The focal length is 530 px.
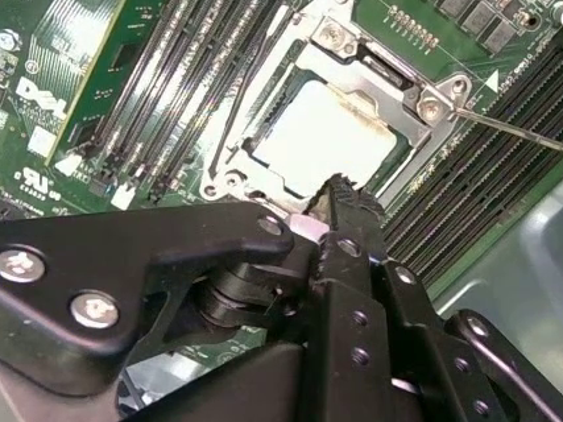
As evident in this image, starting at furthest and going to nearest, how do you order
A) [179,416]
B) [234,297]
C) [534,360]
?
[534,360]
[234,297]
[179,416]

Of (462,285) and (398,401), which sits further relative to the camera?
(462,285)

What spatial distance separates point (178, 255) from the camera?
9.0cm

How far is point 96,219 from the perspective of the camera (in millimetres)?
87

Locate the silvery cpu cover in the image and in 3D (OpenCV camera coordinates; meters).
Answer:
[351, 46], at (0.025, -0.059, 0.191)

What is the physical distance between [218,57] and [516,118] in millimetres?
116

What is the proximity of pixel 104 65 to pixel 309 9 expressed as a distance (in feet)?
0.238

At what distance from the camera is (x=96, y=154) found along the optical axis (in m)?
0.216

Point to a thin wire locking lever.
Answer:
[522,135]

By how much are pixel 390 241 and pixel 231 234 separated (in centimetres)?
14.2

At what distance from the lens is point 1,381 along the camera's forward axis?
0.065 meters

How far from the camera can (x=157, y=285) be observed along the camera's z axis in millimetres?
88

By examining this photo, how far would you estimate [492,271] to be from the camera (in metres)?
0.226

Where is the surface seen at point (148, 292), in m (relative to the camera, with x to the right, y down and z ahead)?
(-0.022, 0.013, 0.085)

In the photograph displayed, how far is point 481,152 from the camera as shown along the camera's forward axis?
0.210 meters

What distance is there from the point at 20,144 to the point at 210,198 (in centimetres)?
8.1

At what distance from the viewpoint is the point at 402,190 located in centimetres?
22.0

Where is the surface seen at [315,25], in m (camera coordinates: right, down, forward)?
(0.012, -0.066, 0.190)

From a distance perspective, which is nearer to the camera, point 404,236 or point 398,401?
point 398,401
